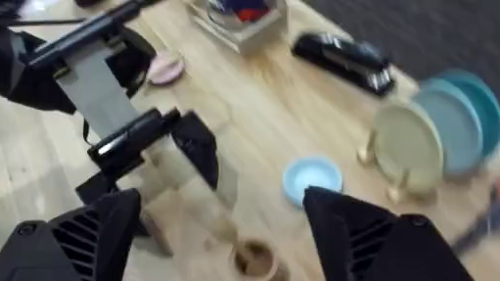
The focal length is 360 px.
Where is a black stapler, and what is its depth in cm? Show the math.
Location: (349, 58)
Endpoints: (302, 34), (394, 80)
Size in pixels = √((394 − 302)² + (80 − 34)²) = 103 px
Real size ≈ 16.0 cm
Distance from the camera = focal length × real size / size in pixels = 360 × 16.0 / 103 = 55.9 cm
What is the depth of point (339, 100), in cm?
55.7
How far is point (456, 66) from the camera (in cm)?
140.8
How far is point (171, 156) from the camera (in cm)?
58.0
